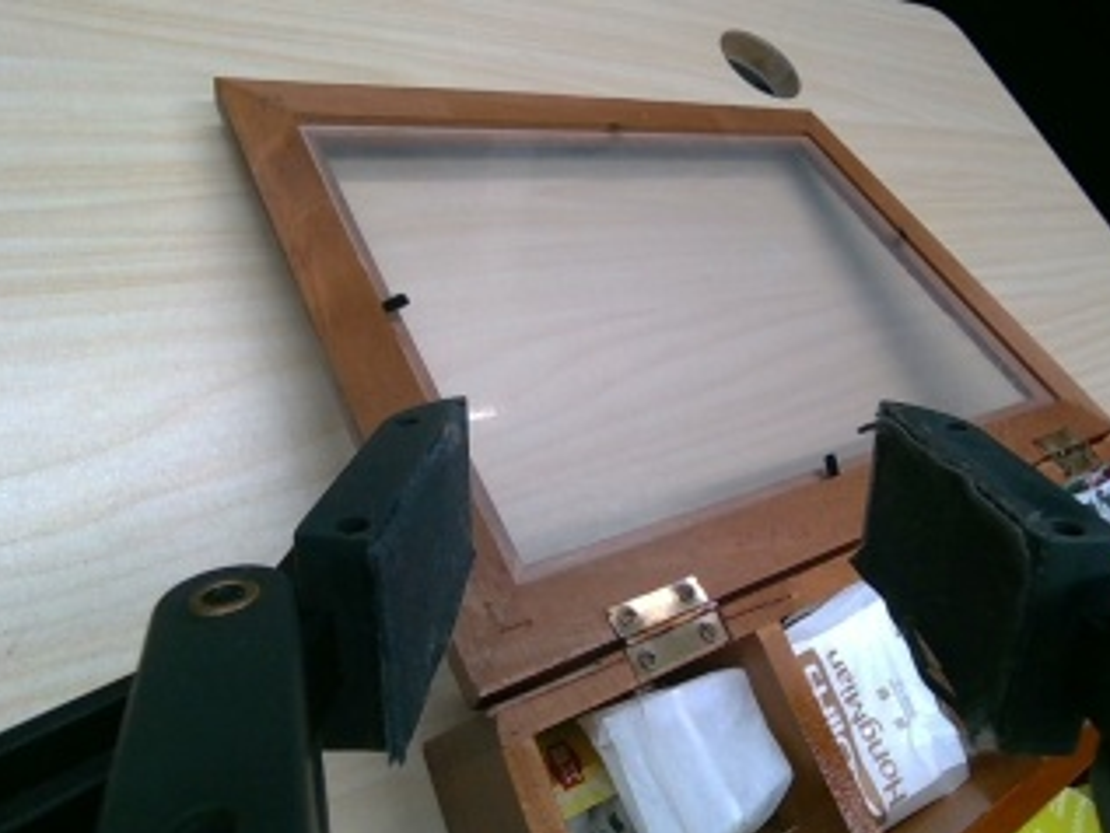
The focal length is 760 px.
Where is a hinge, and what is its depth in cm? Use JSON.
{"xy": [667, 624], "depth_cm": 15.7}
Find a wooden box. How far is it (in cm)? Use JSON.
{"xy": [642, 271], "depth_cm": 27.9}
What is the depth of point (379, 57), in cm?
27.3
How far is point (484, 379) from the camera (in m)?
0.227
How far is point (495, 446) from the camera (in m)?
0.218
